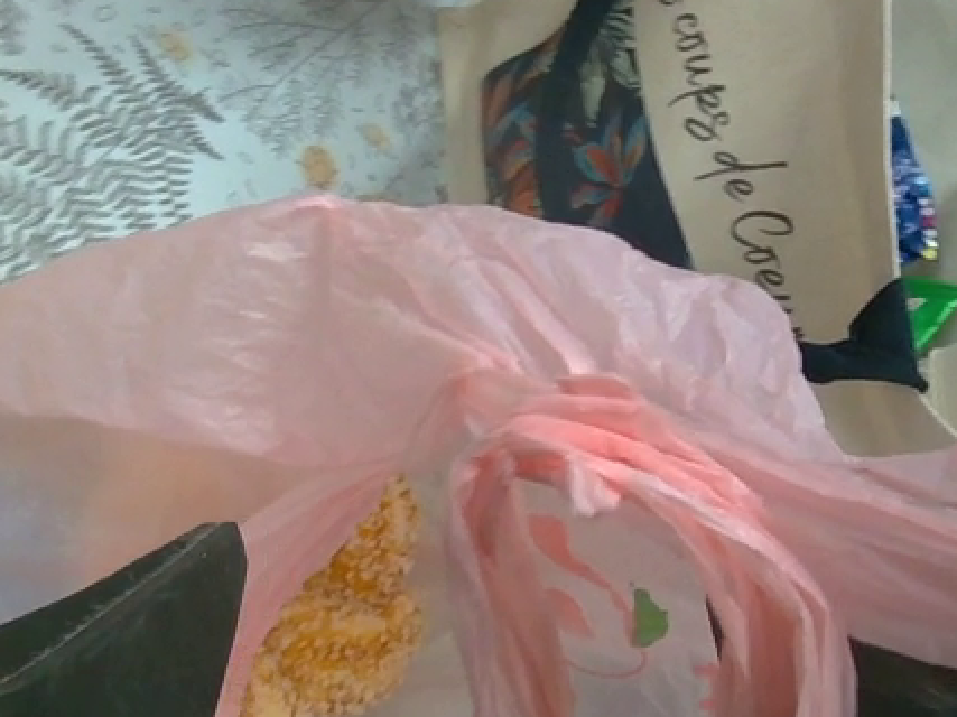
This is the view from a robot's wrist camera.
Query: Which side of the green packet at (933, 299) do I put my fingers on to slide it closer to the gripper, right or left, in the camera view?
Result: right
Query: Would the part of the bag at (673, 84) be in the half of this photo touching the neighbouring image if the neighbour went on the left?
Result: no
